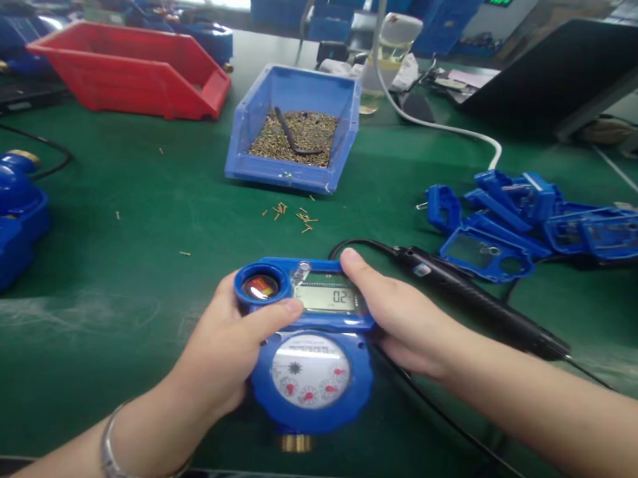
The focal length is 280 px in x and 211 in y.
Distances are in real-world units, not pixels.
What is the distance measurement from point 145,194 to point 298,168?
0.225 metres

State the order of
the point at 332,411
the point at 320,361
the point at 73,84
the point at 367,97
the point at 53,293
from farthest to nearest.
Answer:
the point at 367,97 > the point at 73,84 > the point at 53,293 > the point at 320,361 > the point at 332,411

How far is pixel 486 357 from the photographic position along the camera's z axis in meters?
0.173

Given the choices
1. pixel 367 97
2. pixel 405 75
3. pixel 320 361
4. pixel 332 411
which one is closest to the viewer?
pixel 332 411

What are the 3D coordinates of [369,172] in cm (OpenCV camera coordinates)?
(8.8, -15.8, 49.1)

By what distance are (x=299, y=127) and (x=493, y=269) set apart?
418mm

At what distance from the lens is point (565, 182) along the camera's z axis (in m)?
0.623

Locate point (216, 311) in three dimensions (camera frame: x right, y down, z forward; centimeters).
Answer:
(-7.3, 6.8, 19.4)

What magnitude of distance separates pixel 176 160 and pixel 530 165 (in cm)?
73.4

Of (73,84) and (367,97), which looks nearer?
(73,84)

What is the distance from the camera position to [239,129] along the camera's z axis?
1.124 feet

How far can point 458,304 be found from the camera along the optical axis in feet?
1.134

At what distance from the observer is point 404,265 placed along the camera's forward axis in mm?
360

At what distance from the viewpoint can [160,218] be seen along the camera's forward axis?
1.134 feet

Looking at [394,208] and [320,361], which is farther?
[394,208]

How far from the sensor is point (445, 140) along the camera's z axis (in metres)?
0.605

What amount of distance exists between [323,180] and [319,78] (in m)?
0.255

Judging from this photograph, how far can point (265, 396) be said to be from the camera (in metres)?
0.181

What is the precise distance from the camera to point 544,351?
0.320m

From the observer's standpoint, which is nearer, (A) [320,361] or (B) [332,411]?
(B) [332,411]

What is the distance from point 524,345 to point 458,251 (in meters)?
0.150

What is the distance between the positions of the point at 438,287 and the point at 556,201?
0.997 ft

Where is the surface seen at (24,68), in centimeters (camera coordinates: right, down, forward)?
(-54.0, -41.6, 41.9)
